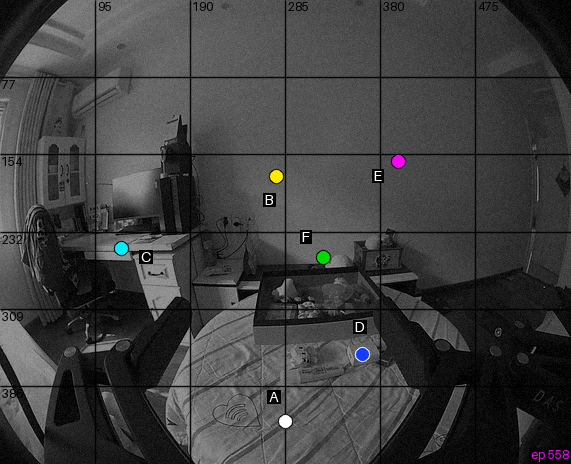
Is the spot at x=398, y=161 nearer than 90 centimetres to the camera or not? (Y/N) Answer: N
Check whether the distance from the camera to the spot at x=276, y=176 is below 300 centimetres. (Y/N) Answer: Y
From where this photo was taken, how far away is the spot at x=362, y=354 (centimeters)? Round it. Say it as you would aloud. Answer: Thirty-one centimetres
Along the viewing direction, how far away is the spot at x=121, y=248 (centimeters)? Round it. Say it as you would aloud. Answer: One hundred six centimetres
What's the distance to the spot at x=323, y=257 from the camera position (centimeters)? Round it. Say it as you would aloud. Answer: One hundred fifty-eight centimetres
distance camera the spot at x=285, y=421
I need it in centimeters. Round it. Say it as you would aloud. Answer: Twenty-one centimetres
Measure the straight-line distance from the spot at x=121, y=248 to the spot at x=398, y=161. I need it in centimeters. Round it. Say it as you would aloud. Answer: One hundred ninety-seven centimetres
